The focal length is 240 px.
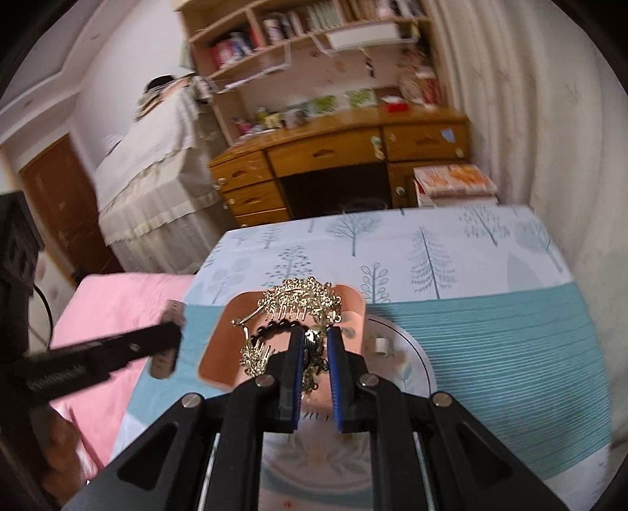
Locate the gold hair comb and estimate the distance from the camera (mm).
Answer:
(298,307), 139 mm

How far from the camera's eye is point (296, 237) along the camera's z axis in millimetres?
433

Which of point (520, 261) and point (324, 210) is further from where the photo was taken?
point (324, 210)

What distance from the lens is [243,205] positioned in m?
1.176

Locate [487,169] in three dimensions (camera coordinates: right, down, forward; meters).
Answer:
(0.624, -0.366, 0.645)

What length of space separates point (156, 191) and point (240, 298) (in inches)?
49.16

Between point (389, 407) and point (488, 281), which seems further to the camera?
point (488, 281)

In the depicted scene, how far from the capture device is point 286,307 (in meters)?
0.142

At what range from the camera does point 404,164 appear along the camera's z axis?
82.9 cm

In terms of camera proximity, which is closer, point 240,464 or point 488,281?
point 240,464

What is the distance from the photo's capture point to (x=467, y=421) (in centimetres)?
5.1

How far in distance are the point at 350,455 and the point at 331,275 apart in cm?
23.5

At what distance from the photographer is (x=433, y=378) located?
198mm

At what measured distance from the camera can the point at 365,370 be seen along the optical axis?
3.48 inches

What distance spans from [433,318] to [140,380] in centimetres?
44.6

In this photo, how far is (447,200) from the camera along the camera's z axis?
613mm

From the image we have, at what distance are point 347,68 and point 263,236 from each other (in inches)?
46.75

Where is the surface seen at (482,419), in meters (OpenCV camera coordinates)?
(0.154, 0.136, 0.147)
